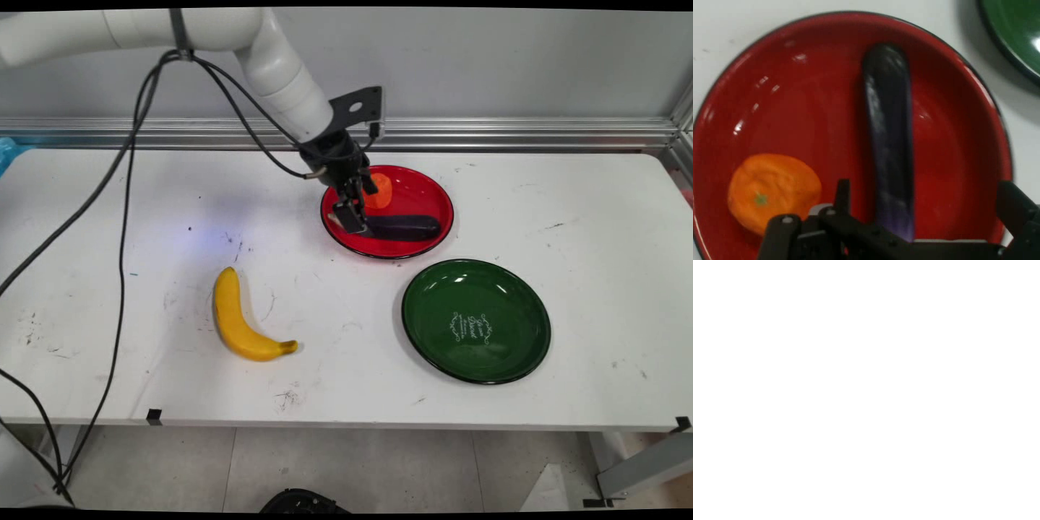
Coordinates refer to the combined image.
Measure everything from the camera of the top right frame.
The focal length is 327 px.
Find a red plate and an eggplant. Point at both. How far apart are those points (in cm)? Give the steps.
Red plate: pixel (802, 97), depth ≈ 29.0 cm
Eggplant: pixel (889, 141), depth ≈ 25.3 cm
Offset in the image plane ≈ 8.3 cm
Depth offset = 29.0 − 25.3 = 3.7 cm
Total distance = √(offset in the image plane² + depth offset²) = √(8.3² + 3.7²) = 9.1 cm
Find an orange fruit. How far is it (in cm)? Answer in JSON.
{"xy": [775, 190], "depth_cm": 24.4}
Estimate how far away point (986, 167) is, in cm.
26.1
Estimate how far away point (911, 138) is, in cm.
25.6
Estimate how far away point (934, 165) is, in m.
0.271
